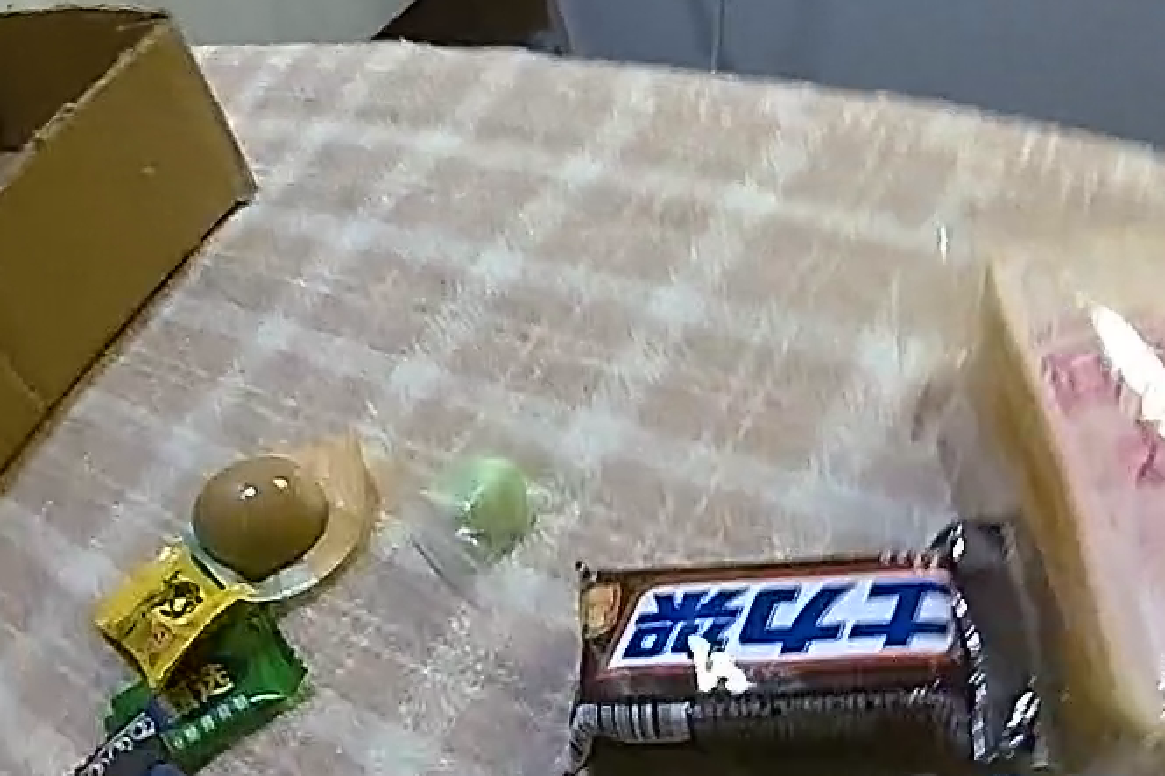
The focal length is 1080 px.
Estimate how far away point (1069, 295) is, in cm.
17.1
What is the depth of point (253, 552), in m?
0.215
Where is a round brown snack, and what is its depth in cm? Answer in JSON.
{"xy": [261, 515], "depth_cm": 21.6}
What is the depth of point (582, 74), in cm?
31.1
